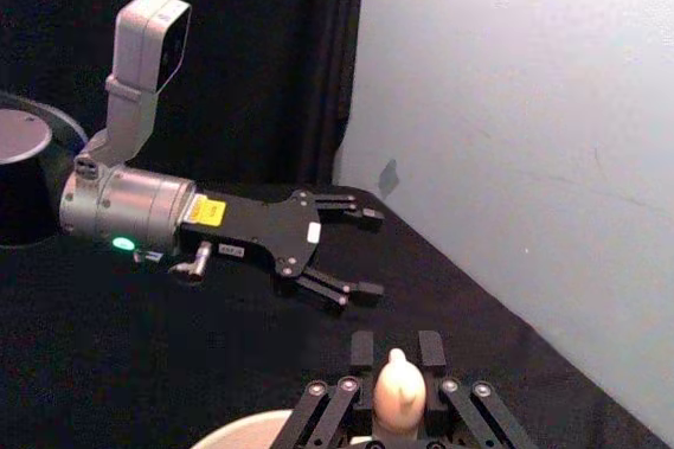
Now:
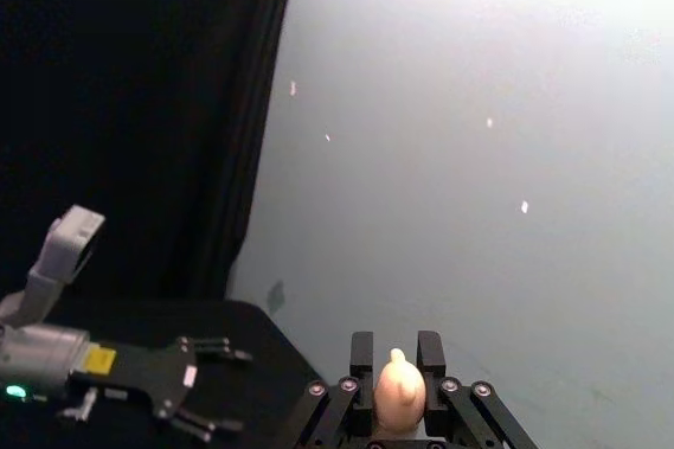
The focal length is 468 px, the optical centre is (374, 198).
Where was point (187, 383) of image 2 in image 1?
[312, 240]
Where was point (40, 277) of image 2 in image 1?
[120, 86]
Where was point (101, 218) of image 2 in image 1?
[184, 6]
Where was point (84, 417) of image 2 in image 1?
[199, 272]
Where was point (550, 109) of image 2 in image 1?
out of view
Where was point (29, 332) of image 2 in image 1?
[126, 177]
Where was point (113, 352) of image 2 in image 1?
[222, 204]
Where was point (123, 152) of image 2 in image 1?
[213, 29]
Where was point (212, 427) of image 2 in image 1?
[347, 289]
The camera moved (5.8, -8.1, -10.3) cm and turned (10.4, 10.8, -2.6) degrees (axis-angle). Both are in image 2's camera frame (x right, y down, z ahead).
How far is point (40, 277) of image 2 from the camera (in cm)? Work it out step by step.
Match in image 1: (120, 86)
Lens distortion: small
Without the rotation = (120, 86) rotated by (-10.4, -10.8, 2.6) degrees = (6, 150)
Disparity in y = 150 - 277 = -127 px
Pixels from centre = 150 - 198 = -48 px
Depth = (focal length * move down - pixels from centre * move ahead) / disparity = (468 * (-8.1) - (-48) * (-10.3)) / (-127) = (-3790.8 - 494.4) / (-127) = -4285.2 / (-127) = 33.7 cm
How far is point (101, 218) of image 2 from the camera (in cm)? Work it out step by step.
Match in image 1: (184, 6)
Lens distortion: small
Without the rotation = (184, 6) rotated by (-10.4, -10.8, 2.6) degrees = (95, 76)
Disparity in y = 76 - 218 = -142 px
Pixels from centre = 76 - 198 = -122 px
Depth = (focal length * move down - pixels from centre * move ahead) / disparity = (468 * (-8.1) - (-122) * (-10.3)) / (-142) = (-3790.8 - 1256.6) / (-142) = -5047.4 / (-142) = 35.5 cm
